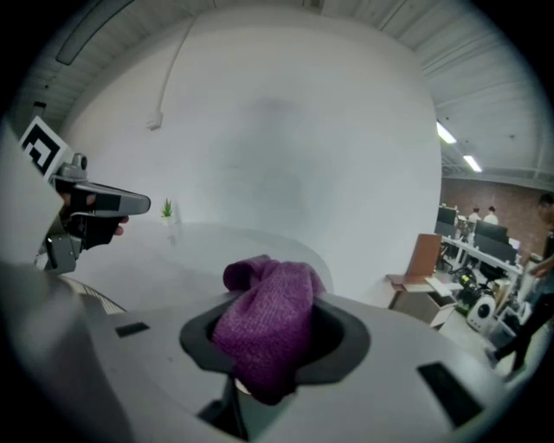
Question: What's the camera's distance to the spot at (x=293, y=295)?
Answer: Roughly 2.5 inches.

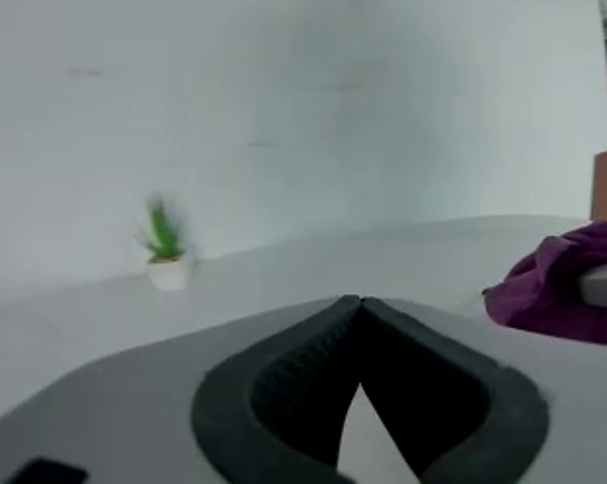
Question: What's the camera's distance to the spot at (x=209, y=102)?
Answer: Roughly 16.5 inches.

